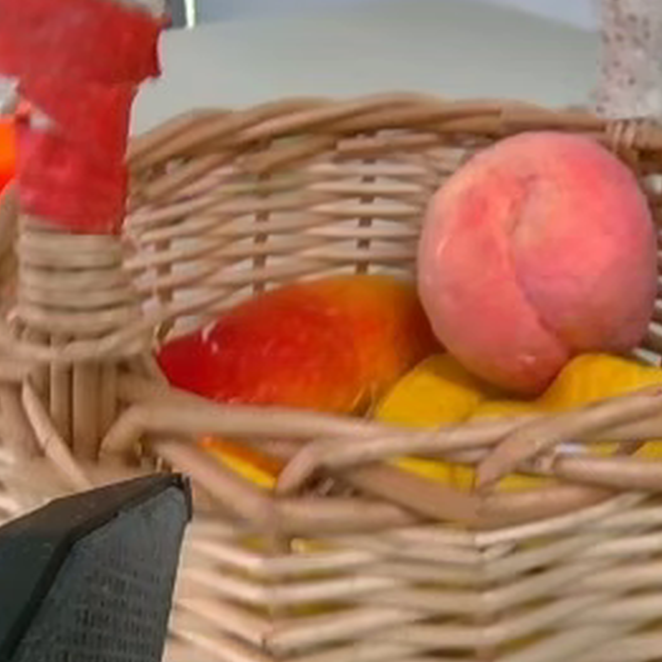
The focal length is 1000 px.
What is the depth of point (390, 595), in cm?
14.3
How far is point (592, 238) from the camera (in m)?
0.248
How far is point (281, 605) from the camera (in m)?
0.145
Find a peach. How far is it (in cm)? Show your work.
Position in the image: (539, 248)
Edge pixels: (425, 312), (646, 207)
Size in pixels = √((646 − 425)² + (312 − 207)²) = 245 px
Physical size ≈ 6.2 cm
Depth = focal length × physical size ÷ size in pixels = 1000 × 6.2 ÷ 245 = 25.3 cm
